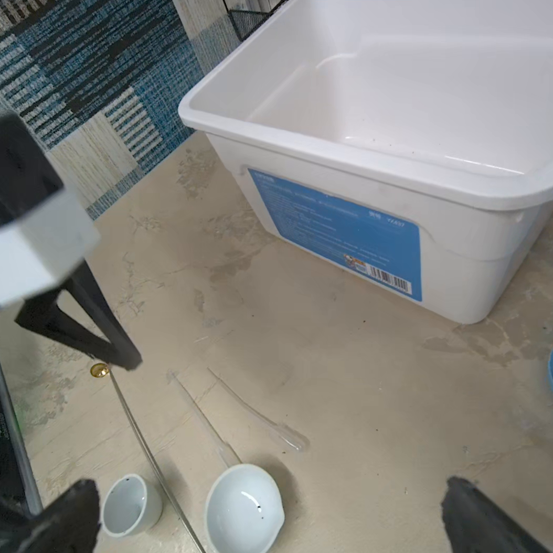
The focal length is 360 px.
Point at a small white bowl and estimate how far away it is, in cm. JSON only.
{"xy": [132, 501], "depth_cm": 32.5}
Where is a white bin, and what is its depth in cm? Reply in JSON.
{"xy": [405, 119], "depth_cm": 42.7}
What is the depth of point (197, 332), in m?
0.418
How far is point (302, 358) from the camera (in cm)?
35.6
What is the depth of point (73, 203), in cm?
12.5
